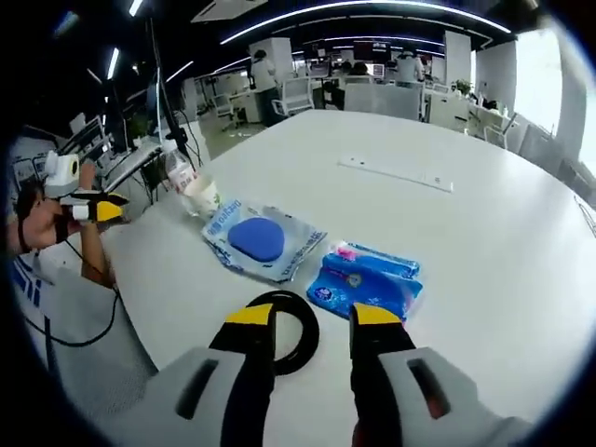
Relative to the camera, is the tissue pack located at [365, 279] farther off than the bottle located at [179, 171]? no
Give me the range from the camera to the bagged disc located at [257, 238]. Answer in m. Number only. 0.311
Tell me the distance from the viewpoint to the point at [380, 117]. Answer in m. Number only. 0.819
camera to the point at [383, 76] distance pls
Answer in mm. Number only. 2399
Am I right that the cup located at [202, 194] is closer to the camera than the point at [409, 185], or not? yes
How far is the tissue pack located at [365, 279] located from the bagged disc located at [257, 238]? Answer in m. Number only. 0.180
